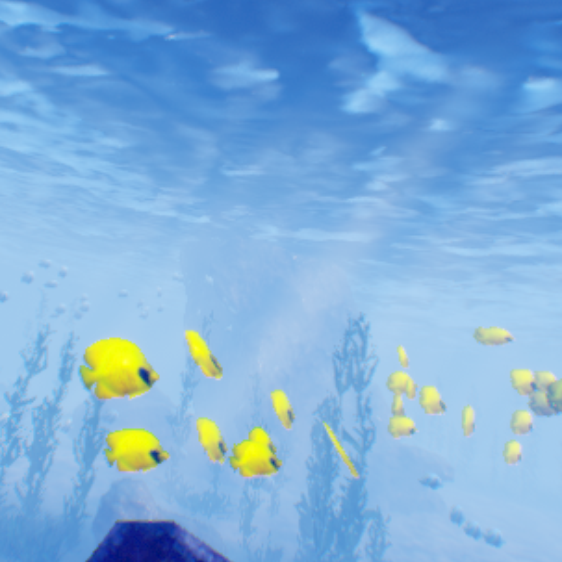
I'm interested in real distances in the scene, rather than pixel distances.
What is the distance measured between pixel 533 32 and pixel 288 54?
17.1 feet

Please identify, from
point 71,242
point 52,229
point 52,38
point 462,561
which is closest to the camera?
point 52,38

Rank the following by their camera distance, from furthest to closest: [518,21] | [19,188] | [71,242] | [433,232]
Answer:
[71,242]
[19,188]
[433,232]
[518,21]

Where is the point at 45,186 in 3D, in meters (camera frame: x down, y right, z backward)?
(-5.00, -12.23, -29.40)

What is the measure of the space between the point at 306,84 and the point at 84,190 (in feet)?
57.6

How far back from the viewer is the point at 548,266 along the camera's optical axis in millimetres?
30313

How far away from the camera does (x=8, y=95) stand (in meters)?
18.3

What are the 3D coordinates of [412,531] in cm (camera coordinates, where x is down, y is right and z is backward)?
(1052, 552, -2786)

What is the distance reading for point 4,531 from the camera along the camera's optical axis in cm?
1620

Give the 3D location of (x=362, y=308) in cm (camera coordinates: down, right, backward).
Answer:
(214, 734, -5664)

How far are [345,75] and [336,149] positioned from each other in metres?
4.90

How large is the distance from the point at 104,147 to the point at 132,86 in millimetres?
6239

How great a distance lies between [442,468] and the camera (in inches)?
1273

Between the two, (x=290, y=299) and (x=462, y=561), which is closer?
(x=462, y=561)

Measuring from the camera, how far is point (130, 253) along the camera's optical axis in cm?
4611

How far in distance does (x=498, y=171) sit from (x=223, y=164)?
9.56 metres

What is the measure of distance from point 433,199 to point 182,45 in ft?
40.5

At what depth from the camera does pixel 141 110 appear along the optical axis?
18.1 meters

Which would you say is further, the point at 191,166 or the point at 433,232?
the point at 433,232

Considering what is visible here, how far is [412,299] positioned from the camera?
4681cm

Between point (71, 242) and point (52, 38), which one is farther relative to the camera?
point (71, 242)

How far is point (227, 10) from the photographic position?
1214 cm

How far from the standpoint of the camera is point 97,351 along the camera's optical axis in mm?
4937
